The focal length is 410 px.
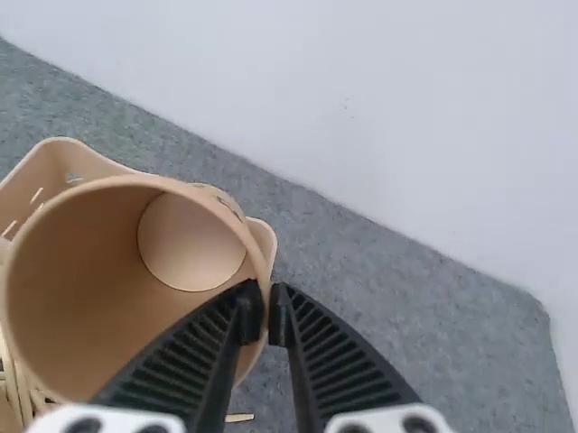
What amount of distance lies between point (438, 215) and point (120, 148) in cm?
40.8

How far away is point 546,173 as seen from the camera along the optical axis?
48.4 cm

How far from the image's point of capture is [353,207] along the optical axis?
0.568 meters

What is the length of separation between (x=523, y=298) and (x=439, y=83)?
0.373 meters

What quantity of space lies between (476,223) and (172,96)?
42.8cm

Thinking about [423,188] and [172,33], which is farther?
[423,188]

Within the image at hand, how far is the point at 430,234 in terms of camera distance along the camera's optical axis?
1.921 feet

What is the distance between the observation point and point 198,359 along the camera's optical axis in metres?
0.092

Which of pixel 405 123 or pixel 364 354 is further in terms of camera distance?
pixel 405 123

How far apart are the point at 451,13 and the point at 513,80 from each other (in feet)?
0.319

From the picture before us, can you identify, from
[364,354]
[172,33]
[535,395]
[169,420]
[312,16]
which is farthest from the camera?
[535,395]

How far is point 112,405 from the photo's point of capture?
0.077m

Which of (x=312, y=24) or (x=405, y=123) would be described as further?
(x=405, y=123)

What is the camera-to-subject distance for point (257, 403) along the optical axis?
1.165ft

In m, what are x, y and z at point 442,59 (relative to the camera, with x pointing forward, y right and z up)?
(0.409, 0.144, 0.158)

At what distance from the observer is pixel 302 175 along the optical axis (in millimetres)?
544

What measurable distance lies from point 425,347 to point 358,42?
0.344 m

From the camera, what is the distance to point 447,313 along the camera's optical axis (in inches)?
20.52

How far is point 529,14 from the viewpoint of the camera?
0.368m

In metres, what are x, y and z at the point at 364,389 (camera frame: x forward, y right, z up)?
(0.086, 0.014, -0.036)

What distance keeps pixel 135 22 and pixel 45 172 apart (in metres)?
0.267

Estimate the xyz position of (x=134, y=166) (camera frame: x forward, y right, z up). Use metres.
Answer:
(0.437, -0.175, 0.054)

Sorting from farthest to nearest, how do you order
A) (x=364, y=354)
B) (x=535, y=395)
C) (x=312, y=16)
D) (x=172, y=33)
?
(x=535, y=395), (x=172, y=33), (x=312, y=16), (x=364, y=354)
